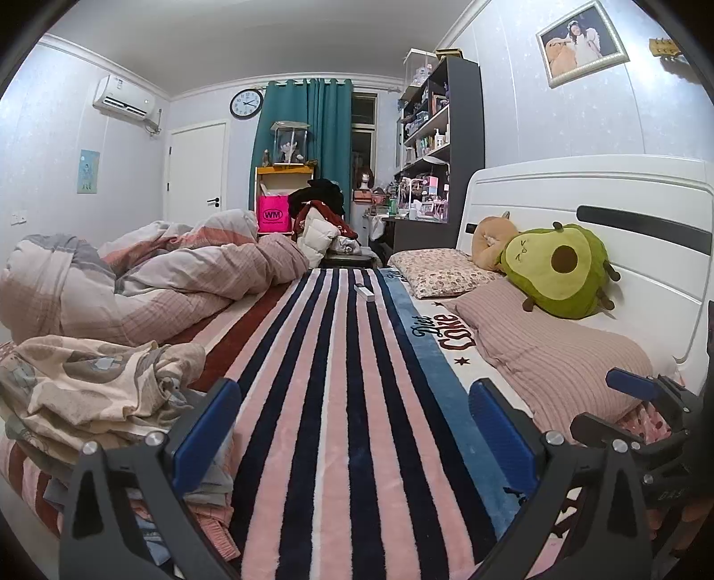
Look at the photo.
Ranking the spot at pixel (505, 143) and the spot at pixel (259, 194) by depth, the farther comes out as the spot at pixel (259, 194).
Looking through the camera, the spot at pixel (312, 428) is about 0.38m away.
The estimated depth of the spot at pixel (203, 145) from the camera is 2.55m.
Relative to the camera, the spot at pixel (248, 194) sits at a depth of 2.82m.
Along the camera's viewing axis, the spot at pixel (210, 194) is 2.76m out.
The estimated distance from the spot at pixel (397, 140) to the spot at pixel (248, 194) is 1.82m.
